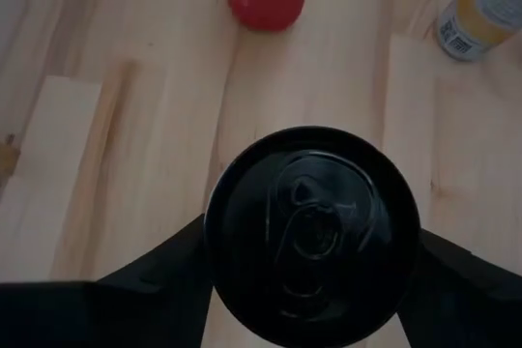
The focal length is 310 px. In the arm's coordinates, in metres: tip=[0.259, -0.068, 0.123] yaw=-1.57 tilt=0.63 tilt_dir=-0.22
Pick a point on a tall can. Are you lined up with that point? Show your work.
Tall can: at (311, 232)
Spot straight below the gripper: (301, 231)
Error right in the image ≈ -0.003 m
Error up in the image ≈ -0.002 m
Image right, in the arm's axes = (cos(yaw), sin(yaw)) = (cos(-1.57), sin(-1.57)) = (0.001, -1.000)
Image up, in the arm's axes = (-sin(yaw), cos(yaw)) = (1.000, 0.001)
Move = error right × image right + error up × image up = -0.003 × (0.001, -1.000) + (-0.002) × (1.000, 0.001) = (-0.002, 0.003) m
Target = tip + move = (0.259, -0.068) + (-0.002, 0.003) = (0.257, -0.065) m
Length of the move = √((-0.002)² + 0.003²) = 0.004 m
Lined up (within 0.02 m)? 0.004 < 0.02, so yes
